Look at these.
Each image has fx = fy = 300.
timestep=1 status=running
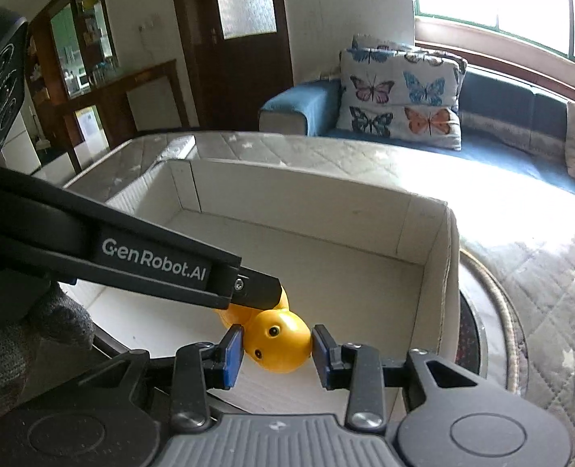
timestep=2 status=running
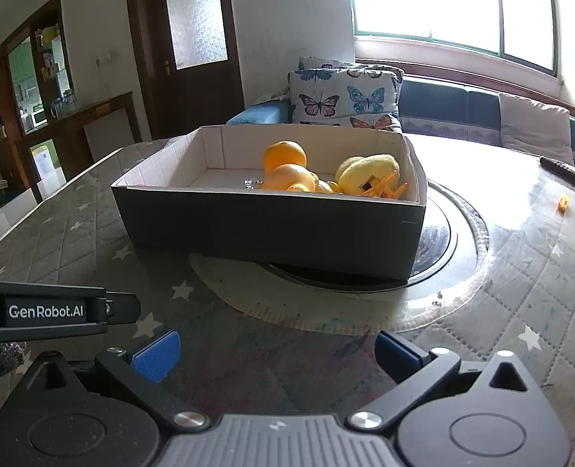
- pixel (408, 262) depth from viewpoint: 21.7 cm
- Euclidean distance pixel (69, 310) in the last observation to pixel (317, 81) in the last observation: 168.9 cm
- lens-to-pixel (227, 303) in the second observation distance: 21.9 cm
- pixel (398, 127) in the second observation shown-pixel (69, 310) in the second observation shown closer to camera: Pixel (69, 310) in the second observation shown
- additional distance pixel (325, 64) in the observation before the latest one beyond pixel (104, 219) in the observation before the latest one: 158.9 cm
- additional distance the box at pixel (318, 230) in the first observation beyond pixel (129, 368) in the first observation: 21.1 cm
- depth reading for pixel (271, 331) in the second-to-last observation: 12.0 cm
